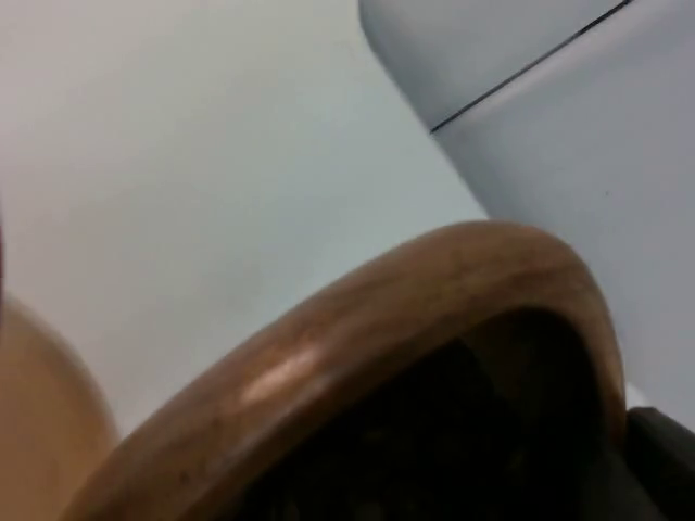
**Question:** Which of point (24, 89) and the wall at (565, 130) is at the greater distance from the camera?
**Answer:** the wall at (565, 130)

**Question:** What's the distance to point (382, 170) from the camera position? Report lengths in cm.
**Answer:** about 49.0 centimetres

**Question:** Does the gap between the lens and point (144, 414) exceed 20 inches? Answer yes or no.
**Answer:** no

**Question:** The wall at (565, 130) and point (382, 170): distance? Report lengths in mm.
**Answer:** about 135 millimetres

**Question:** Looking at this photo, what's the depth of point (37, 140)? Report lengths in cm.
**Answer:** about 35.5 centimetres

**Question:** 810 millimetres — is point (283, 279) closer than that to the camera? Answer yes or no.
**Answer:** yes

